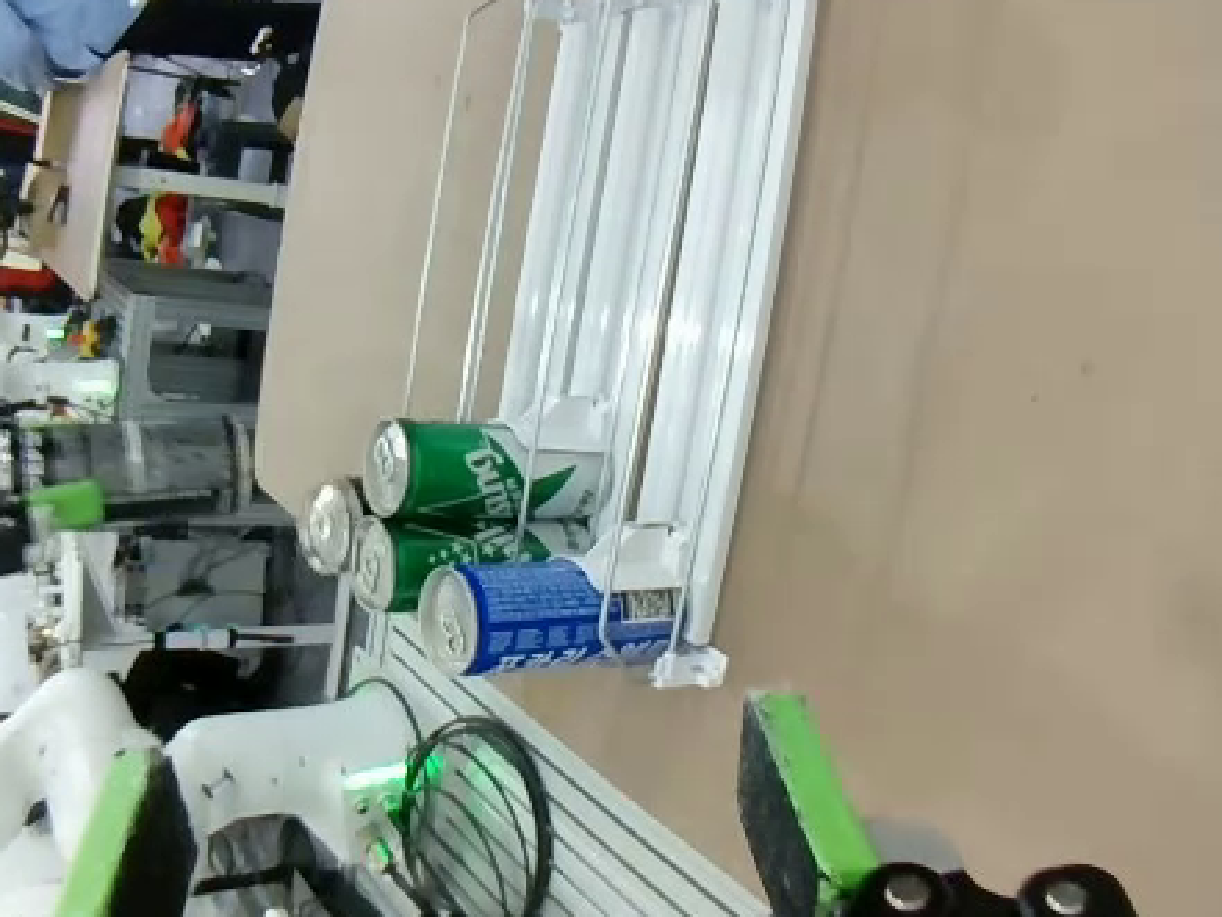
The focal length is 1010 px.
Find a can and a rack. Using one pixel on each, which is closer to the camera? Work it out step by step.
Can: pixel (491, 619), depth ≈ 44.8 cm
Rack: pixel (652, 134), depth ≈ 55.5 cm
Compare the depths: 44.8 < 55.5
Closer to the camera: can
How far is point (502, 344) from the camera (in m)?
0.687
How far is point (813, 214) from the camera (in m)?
0.469
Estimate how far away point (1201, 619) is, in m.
0.310
